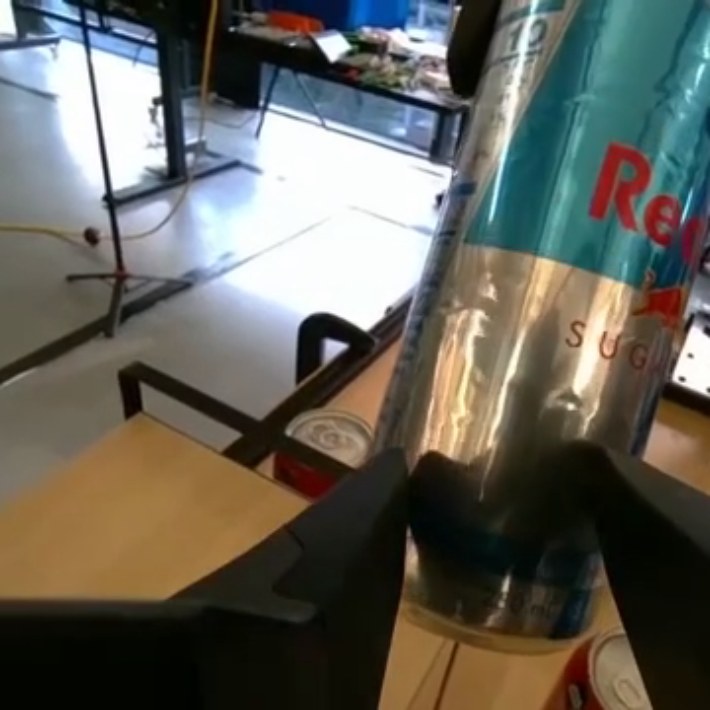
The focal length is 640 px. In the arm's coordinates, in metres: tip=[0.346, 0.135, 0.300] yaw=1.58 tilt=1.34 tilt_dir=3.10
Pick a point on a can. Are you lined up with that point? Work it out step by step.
Can: at (537, 354)
Where the gripper would land if lowered straight down: (502, 472)
Error right in the image: about 0.003 m
Error up in the image: about 0.010 m
Image right, in the arm's axes = (cos(yaw), sin(yaw)) = (cos(1.58), sin(1.58)) = (-0.009, 1.000)
Image up, in the arm's axes = (-sin(yaw), cos(yaw)) = (-1.000, -0.009)
Move = error right * image right + error up * image up = 0.003 * (-0.009, 1.000) + 0.010 * (-1.000, -0.009) = (-0.010, 0.003) m
Goal = tip + move = (0.346, 0.135) + (-0.010, 0.003) = (0.336, 0.138) m
Length of the move = sqrt((-0.010)^2 + 0.003^2) = 0.010 m
Lined up (within 0.02 m)? 0.010 < 0.02, so yes
